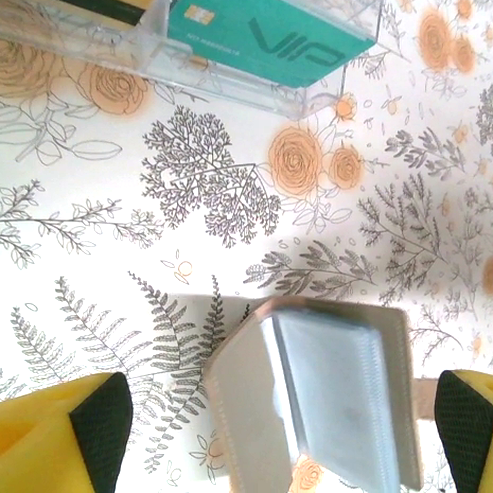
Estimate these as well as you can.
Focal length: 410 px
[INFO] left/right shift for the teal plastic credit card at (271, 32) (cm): left 0.4
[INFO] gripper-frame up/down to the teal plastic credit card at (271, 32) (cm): up 7.5
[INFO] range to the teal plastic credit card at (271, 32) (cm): 18.3
